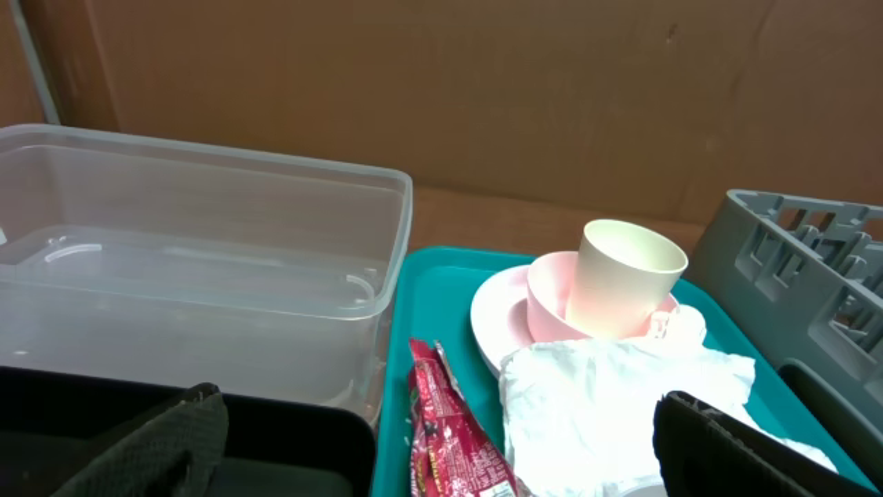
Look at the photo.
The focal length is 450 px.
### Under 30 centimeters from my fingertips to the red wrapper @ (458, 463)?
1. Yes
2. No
1

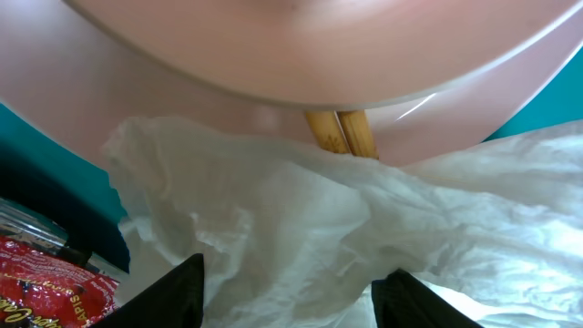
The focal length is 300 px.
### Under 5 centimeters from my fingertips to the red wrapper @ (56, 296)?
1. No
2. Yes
1

